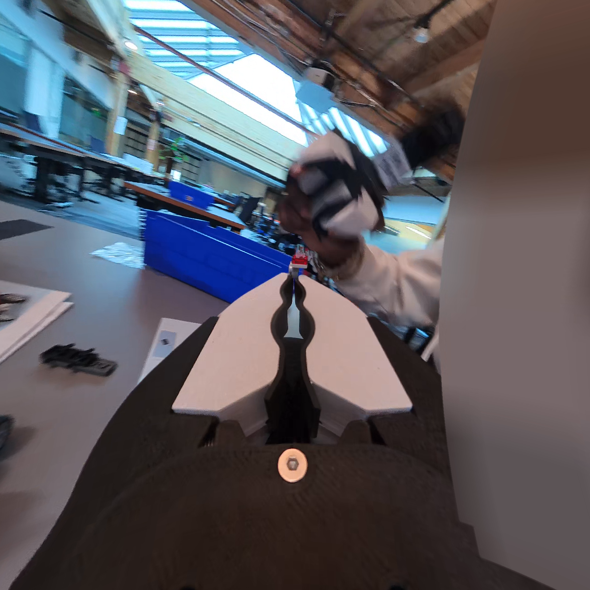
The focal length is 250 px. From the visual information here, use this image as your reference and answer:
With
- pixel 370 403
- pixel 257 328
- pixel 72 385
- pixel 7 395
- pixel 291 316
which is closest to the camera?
pixel 370 403

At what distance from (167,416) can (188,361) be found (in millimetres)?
18

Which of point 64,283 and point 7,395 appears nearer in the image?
point 7,395

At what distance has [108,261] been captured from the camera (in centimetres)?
43.4

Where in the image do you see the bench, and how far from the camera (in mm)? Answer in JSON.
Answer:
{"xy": [105, 296], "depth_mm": 325}

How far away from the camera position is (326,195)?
0.230 meters

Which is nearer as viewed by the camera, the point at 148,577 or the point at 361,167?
the point at 148,577

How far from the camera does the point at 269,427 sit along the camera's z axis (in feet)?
0.676

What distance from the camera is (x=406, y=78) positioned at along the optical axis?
3.659 metres

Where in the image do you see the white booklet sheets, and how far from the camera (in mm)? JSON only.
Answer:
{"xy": [29, 314], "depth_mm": 240}

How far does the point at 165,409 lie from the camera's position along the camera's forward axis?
64 mm

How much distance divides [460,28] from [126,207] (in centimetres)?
566.0

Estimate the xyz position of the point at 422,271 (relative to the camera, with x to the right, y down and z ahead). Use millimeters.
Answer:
(201, -37, 388)

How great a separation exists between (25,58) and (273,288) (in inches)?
322.59

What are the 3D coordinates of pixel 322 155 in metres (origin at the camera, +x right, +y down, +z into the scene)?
(0.017, -0.086, 0.154)

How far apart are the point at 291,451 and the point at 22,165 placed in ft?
16.739

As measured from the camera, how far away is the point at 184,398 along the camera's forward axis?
66mm

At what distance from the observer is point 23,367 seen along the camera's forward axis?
0.616ft

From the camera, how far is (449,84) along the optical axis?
3.460m
